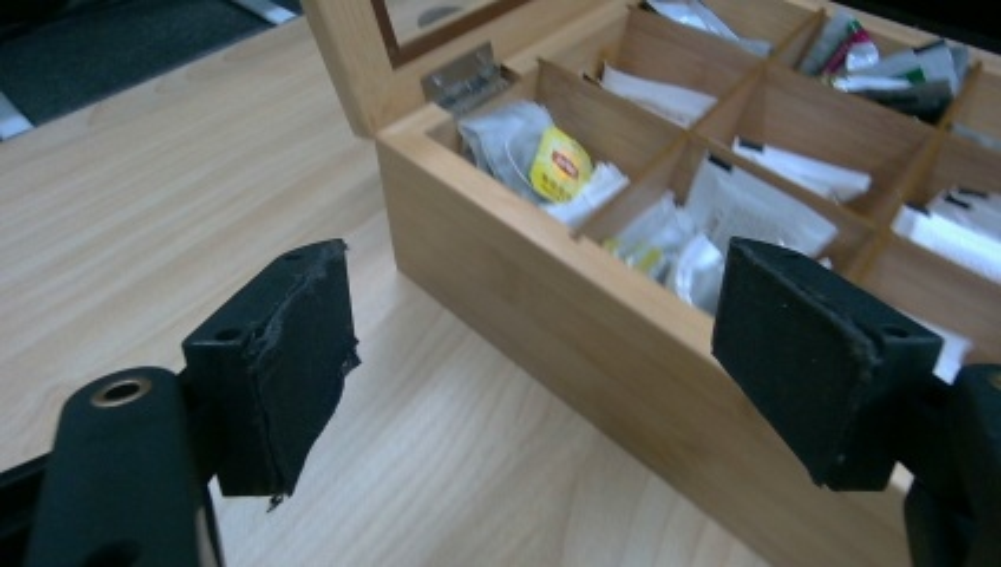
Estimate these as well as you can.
<question>Express the location of the hinge relative to the camera as a 3D vector in centimeters, with the axes being x right, y down, z forward.</question>
<answer>[-1.4, -7.8, 19.9]</answer>
<question>Find the lid in the camera frame (x right, y down, z forward) and report its coordinates in centimeters.</question>
<answer>[-4.0, -7.6, 17.2]</answer>
